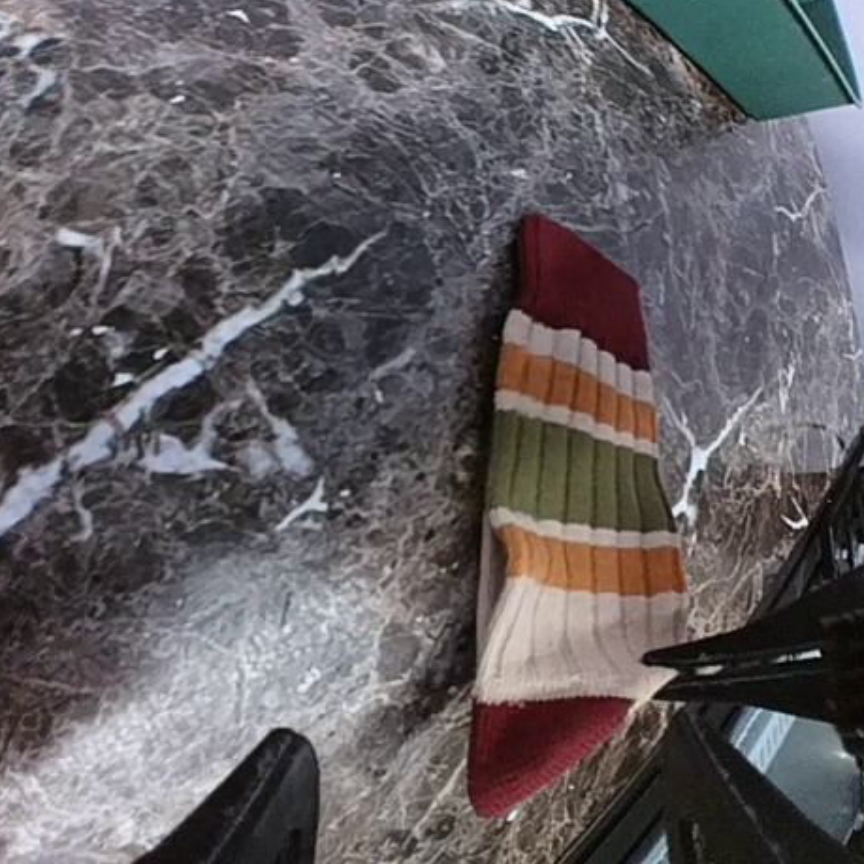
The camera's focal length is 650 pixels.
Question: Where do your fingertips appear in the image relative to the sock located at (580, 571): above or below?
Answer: Below.

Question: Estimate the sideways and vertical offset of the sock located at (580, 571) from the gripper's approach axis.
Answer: Right 3.1 cm; down 4.0 cm.

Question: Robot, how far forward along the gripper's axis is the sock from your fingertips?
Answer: 9.8 cm.

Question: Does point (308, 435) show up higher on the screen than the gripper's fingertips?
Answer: Yes.

